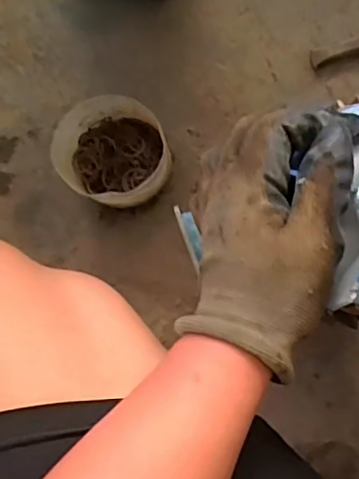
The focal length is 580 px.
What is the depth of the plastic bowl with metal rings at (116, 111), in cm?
68.2
